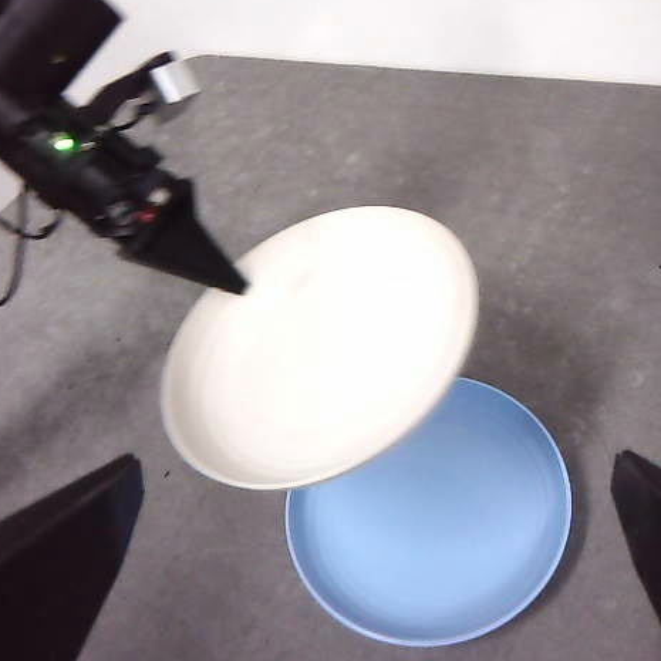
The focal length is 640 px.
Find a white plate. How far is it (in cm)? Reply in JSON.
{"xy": [324, 350], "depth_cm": 38.1}
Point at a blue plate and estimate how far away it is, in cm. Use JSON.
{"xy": [451, 536], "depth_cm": 44.6}
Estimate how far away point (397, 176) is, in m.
0.73
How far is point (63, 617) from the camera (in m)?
0.10
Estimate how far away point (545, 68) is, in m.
0.80
